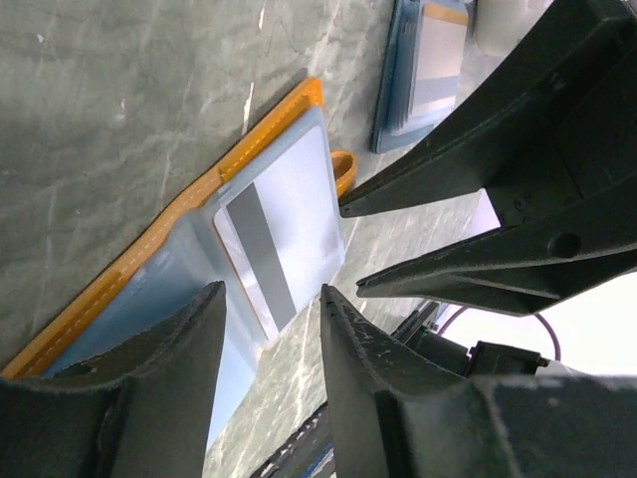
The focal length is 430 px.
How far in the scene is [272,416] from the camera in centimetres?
25.0

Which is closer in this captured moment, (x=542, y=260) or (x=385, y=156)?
(x=542, y=260)

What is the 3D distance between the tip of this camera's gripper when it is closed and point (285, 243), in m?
0.026

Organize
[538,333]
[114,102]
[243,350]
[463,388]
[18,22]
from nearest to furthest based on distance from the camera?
[463,388], [18,22], [114,102], [243,350], [538,333]

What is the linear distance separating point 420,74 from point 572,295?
13.0cm

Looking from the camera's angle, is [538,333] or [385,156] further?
[538,333]

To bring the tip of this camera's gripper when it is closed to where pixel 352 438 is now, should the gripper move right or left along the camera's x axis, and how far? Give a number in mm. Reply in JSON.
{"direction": "right", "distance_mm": 22}

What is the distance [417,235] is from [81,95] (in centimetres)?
34.5

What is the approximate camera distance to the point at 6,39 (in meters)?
0.077

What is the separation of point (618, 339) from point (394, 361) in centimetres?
75.5

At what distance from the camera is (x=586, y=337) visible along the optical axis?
70.3 centimetres

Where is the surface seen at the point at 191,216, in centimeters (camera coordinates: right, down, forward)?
(-3.9, -0.7, 12.9)

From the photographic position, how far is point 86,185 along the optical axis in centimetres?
10.1

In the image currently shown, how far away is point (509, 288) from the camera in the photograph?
17.7 centimetres

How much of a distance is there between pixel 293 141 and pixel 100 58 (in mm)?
69

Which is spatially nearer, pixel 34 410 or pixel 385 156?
pixel 34 410

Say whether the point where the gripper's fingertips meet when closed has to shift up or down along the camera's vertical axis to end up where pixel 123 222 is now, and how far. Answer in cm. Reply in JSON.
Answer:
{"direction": "up", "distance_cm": 2.3}

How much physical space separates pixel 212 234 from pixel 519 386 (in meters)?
0.113

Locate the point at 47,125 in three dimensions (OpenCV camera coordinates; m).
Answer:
(-0.059, -0.024, 0.088)

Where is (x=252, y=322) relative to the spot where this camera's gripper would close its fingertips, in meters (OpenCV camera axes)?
(-0.011, 0.016, 0.026)

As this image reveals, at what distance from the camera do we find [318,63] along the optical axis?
0.170 metres

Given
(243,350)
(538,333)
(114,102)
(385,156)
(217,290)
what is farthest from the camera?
(538,333)

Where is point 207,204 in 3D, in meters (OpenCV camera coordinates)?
(-0.035, -0.011, 0.131)

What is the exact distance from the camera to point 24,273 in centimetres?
9.4

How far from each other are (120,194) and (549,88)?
0.146 meters

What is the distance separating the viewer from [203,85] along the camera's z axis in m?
0.123

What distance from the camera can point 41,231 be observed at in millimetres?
95
